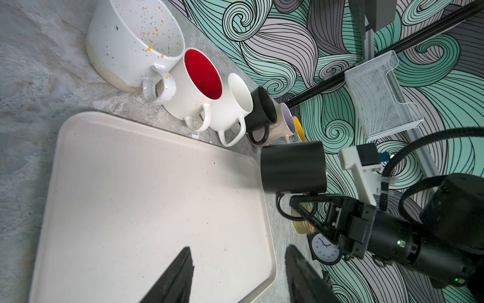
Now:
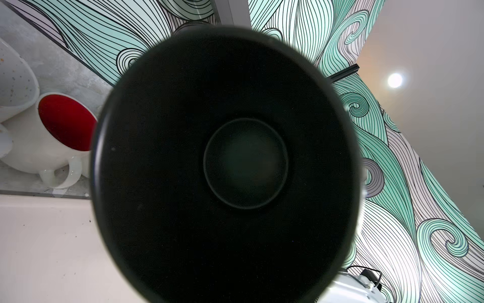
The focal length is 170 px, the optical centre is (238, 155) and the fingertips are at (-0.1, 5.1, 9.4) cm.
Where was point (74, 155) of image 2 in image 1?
[206, 102]
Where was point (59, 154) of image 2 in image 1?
[197, 101]
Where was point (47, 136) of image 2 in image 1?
[191, 84]
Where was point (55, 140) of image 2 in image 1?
[195, 87]
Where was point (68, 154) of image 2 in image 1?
[203, 101]
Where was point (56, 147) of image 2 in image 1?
[196, 94]
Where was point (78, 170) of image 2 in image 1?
[209, 116]
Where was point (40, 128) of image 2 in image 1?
[187, 76]
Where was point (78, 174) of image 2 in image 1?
[209, 119]
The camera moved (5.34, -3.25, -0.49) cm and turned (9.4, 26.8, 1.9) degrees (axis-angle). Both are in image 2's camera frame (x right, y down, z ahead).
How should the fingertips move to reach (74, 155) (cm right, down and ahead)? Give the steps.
Match in image 1: (206, 102)
Lens distortion: small
With the camera's turn undone = (206, 102) rotated by (-9.4, -26.8, -1.9) degrees = (110, 126)
Shift in x = 110 − 74 = 36 px
Pixels from centre = 110 − 238 = -128 px
Depth = (focal length × move right − pixels from centre × move ahead) ÷ shift = (170 × 5.34 − (-128) × (-0.49)) ÷ 36 = (907.8 − 62.72) ÷ 36 = 845.08 ÷ 36 = 23.5 cm
Right of the camera = (x − centre x) × depth ÷ focal length = (74 − 238) × 23.5 ÷ 170 = -22.7 cm
Down from the camera = (y − centre y) × depth ÷ focal length = (155 − 155) × 23.5 ÷ 170 = 0.0 cm
From the fingertips = (right, down, depth) − fingertips = (-22.7, 0.0, 23.5) − (-0.1, 5.1, 9.4) = (-22.6, -5.1, 14.1) cm
If I closed now, would that point be between the fingertips? no
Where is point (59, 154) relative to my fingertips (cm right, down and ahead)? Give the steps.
Match in image 1: (197, 101)
Lens distortion: small
With the camera's turn undone = (197, 101) rotated by (-9.4, -26.8, -1.9) degrees = (96, 124)
Shift in x = 96 − 59 = 37 px
Pixels from centre = 96 − 238 = -142 px
Depth = (focal length × move right − pixels from centre × move ahead) ÷ shift = (170 × 5.34 − (-142) × (-0.49)) ÷ 37 = (907.8 − 69.58) ÷ 37 = 838.22 ÷ 37 = 22.7 cm
Right of the camera ≈ -24.0 cm
Down from the camera ≈ -0.3 cm
From the fingertips = (right, down, depth) − fingertips = (-24.0, -0.3, 22.7) − (-0.1, 5.1, 9.4) = (-23.9, -5.4, 13.3) cm
If I closed now, would that point be between the fingertips? no
